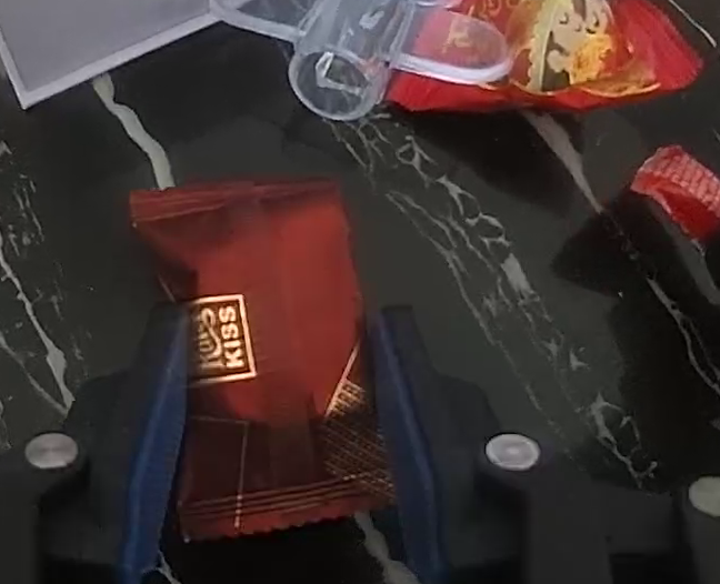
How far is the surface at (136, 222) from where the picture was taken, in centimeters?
12.4 centimeters
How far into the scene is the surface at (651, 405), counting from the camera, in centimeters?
16.0 centimeters
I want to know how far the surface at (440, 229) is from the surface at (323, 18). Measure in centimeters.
5.9 centimeters
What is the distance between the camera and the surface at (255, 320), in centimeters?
12.1 centimeters
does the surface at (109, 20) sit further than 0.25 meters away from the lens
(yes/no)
no
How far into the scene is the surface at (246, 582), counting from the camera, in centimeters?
13.4 centimeters
